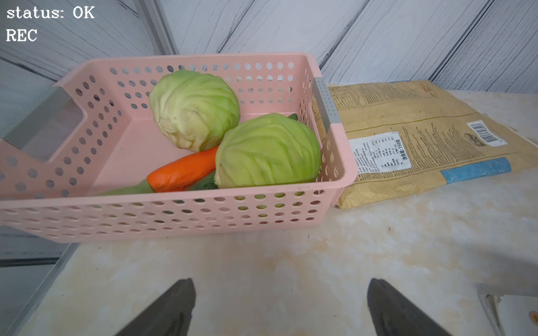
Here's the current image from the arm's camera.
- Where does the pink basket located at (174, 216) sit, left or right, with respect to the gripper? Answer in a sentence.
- In the photo, the pink basket located at (174, 216) is found to the left of the gripper.
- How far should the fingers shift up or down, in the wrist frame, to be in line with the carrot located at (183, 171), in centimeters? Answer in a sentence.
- In the end effector frame, the vertical misalignment between the approach axis and the carrot located at (183, 171) is 0.4 centimeters up.
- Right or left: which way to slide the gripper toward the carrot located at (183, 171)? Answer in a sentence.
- The lateral correction needed for the carrot located at (183, 171) is to the left.
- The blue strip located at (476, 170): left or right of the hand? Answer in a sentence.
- Aligning the TCP with the blue strip located at (476, 170) requires a shift to the right.
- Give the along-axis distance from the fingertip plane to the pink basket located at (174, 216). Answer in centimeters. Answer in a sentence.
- The forward offset of the pink basket located at (174, 216) from the gripper's fingertips along the approach axis is 5.4 centimeters.
